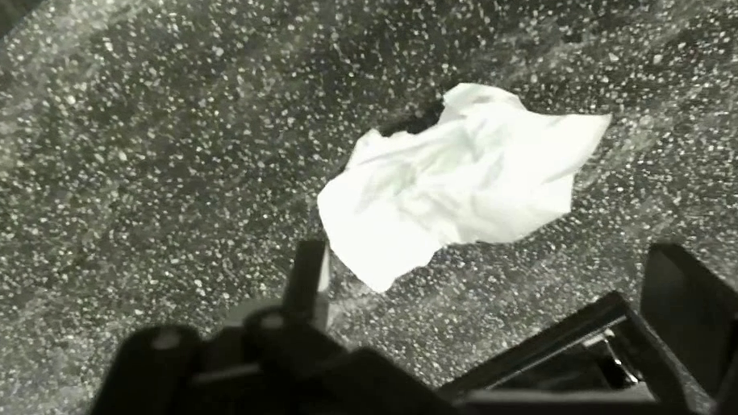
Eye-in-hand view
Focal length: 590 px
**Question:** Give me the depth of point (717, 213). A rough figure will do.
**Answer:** ~0.32m

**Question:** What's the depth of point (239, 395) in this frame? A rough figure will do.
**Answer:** ~0.11m

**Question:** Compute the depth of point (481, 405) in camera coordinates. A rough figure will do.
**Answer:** ~0.09m

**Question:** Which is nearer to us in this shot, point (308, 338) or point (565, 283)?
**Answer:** Point (308, 338)

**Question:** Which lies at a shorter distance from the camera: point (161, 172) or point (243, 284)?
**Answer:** Point (161, 172)

